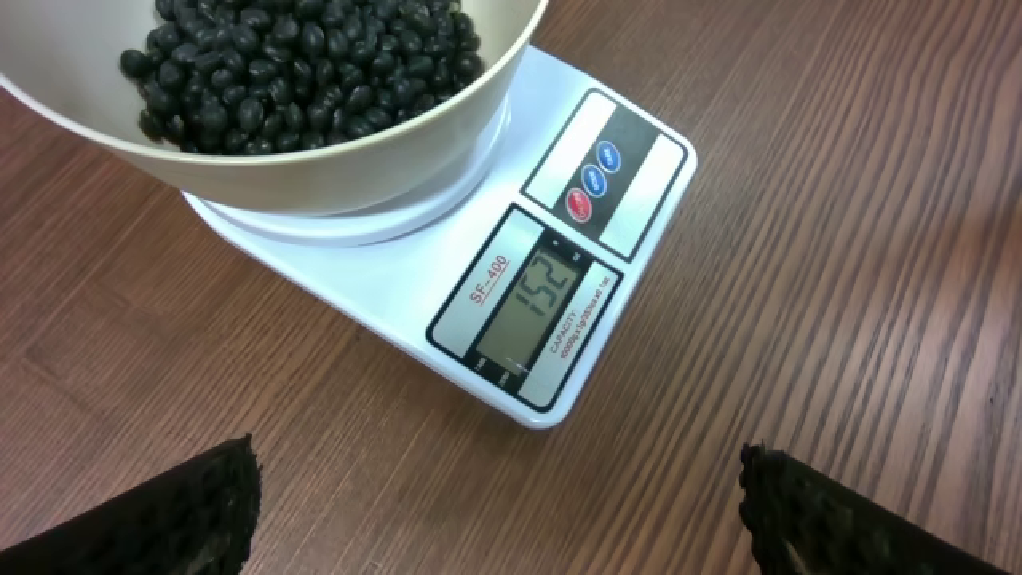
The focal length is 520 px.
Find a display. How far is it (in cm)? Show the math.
Location: (513, 336)
Edges: (496, 364), (559, 260)
Size in pixels = √((559 - 496)² + (364 - 260)²) = 122 px
Actual size ≈ 5.0 cm
Distance from the camera = focal length · actual size / size in pixels = 520 · 5.0 / 122 = 21.3 cm
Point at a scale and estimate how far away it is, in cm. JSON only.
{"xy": [487, 269], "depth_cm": 20.8}
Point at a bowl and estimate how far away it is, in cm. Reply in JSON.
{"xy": [66, 37], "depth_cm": 16.5}
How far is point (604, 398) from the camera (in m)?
0.22
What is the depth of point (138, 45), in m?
0.19
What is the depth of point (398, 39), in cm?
19.9
